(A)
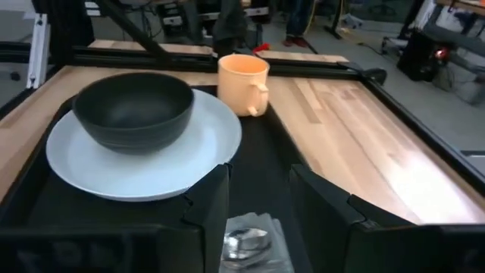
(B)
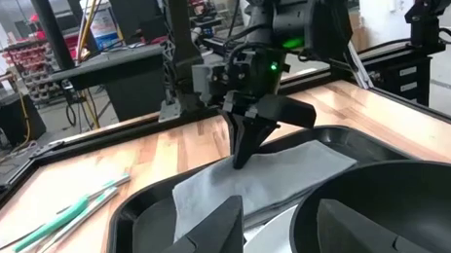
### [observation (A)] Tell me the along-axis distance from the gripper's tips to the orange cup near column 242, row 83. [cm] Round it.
31 cm

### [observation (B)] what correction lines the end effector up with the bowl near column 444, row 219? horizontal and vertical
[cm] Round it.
14 cm right; 7 cm down

